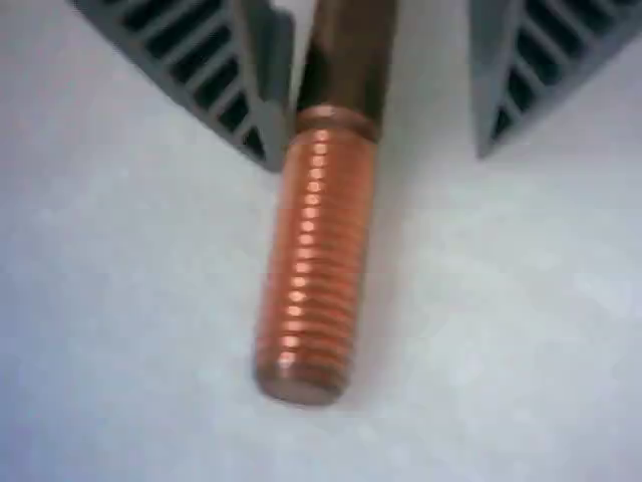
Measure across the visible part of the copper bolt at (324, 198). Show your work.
Real size ≈ 2.0 cm
Edge pixels: (282, 193), (370, 205)
Size in pixels = √((370 − 282)² + (205 − 193)²) = 89 px
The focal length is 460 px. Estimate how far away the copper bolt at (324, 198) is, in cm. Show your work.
Depth = focal length × real size ÷ size in pixels = 460 × 2.0 ÷ 89 = 10.3 cm
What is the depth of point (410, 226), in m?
0.127
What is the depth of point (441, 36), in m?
0.102
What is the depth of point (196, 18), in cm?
6.6
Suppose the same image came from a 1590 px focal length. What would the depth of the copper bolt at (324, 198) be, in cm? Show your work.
Depth = focal length × real size ÷ size in pixels = 1590 × 2.0 ÷ 89 = 35.7 cm
